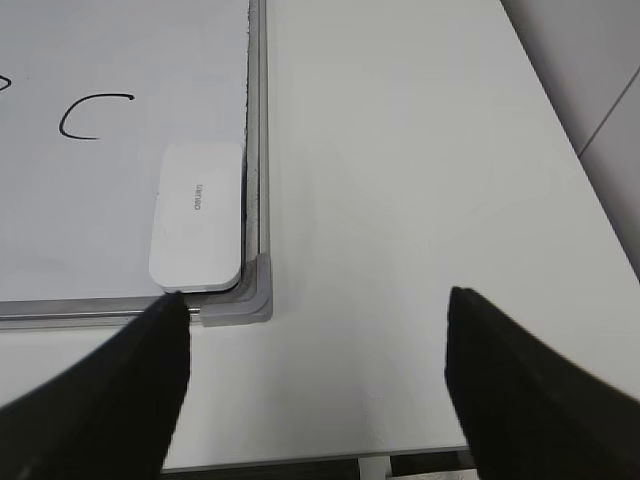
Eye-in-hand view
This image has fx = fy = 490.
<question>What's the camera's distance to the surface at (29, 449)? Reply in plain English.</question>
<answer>From the look of it, the surface at (29, 449) is 6.1 cm from the camera.</answer>
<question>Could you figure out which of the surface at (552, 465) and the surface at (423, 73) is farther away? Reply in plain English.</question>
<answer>As for the surface at (552, 465) and the surface at (423, 73), the farther away is the surface at (423, 73).</answer>
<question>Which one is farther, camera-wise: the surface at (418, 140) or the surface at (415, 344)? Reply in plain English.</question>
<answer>Comparing the surface at (415, 344) and the surface at (418, 140), the more distant object is the surface at (418, 140).</answer>
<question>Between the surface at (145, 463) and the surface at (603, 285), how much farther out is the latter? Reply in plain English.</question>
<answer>The surface at (603, 285) is farther from the camera than the surface at (145, 463) by 27.0 cm.</answer>
